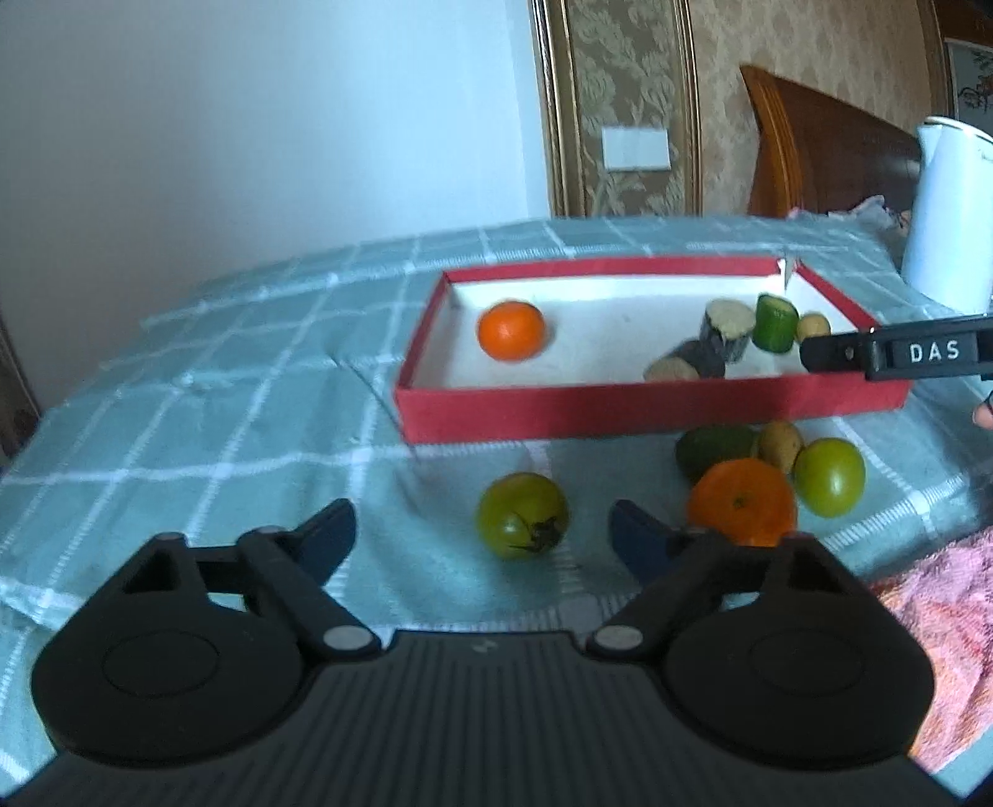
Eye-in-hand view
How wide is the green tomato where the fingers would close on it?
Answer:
I'd say 3.5 cm.
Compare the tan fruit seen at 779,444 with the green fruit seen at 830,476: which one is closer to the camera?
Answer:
Should be the green fruit.
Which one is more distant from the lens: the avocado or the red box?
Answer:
The red box, by depth.
